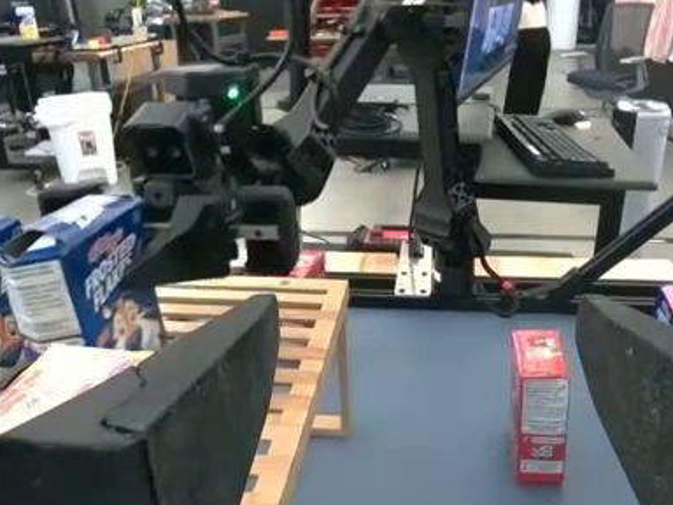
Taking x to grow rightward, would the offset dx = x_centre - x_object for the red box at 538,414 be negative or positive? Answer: negative
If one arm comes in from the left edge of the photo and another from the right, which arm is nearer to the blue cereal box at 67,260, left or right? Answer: left
